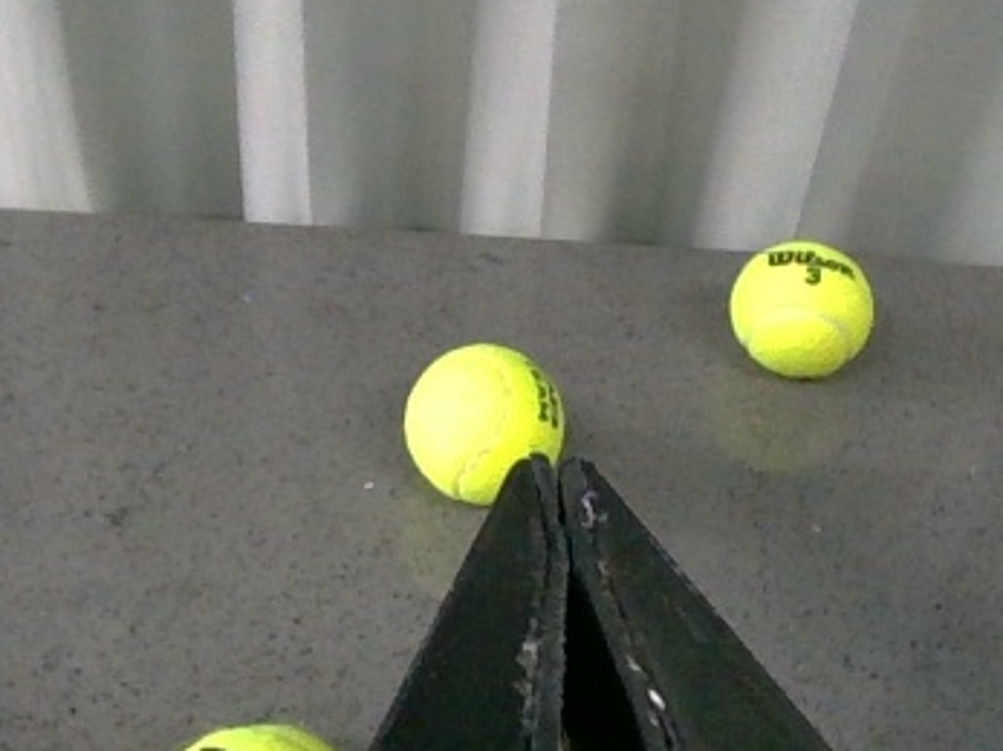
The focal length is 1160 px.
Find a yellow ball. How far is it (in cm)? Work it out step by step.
Position in the image: (484, 405)
Opposite edges: (418, 462), (544, 375)
Size in pixels = √((544 - 418)² + (462 - 375)²) = 153 px
Real size ≈ 6.3 cm
Distance from the camera = focal length · real size / size in pixels = 1160 · 6.3 / 153 = 47.8 cm
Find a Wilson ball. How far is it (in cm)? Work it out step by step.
Position in the image: (799, 304)
Opposite edges: (752, 258), (851, 356)
Size in pixels = √((851 - 752)² + (356 - 258)²) = 139 px
Real size ≈ 6.7 cm
Distance from the camera = focal length · real size / size in pixels = 1160 · 6.7 / 139 = 55.9 cm
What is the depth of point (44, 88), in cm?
65.2
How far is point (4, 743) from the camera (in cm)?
38.3
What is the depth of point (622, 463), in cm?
52.4
